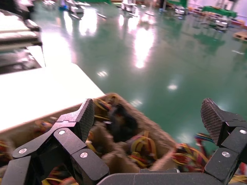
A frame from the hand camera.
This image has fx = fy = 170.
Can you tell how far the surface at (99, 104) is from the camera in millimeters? 471 millimetres
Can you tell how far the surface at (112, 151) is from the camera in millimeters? 386 millimetres
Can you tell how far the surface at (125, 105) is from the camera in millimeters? 474 millimetres
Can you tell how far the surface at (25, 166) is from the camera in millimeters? 79 millimetres
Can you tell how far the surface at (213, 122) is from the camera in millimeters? 121 millimetres
